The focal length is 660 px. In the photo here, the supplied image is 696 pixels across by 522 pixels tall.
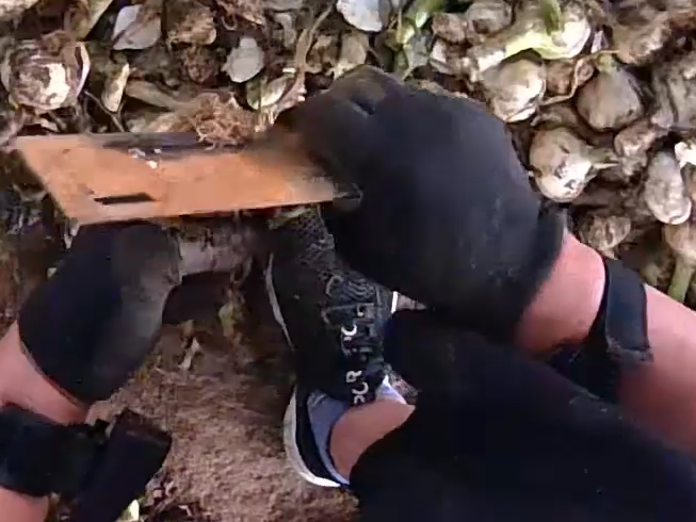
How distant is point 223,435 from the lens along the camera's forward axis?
521 millimetres

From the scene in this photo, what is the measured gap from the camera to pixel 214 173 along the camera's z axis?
9.05 inches

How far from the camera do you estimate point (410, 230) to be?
263 millimetres

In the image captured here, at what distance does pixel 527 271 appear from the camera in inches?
10.32

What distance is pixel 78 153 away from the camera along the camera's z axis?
0.207 meters

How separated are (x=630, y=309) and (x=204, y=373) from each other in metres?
0.343

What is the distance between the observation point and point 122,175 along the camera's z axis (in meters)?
0.207

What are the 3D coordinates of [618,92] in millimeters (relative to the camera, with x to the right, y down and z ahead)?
(203, -123, 447)

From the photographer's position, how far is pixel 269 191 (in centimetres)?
23.8

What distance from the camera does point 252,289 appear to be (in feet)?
1.641

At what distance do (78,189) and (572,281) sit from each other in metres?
0.199

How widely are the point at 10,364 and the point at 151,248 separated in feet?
0.266

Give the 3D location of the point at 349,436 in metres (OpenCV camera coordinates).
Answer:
(0.003, 0.116, 0.426)

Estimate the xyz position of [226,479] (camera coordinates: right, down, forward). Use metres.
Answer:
(-0.099, 0.186, 0.529)

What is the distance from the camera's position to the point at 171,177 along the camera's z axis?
21.7 centimetres
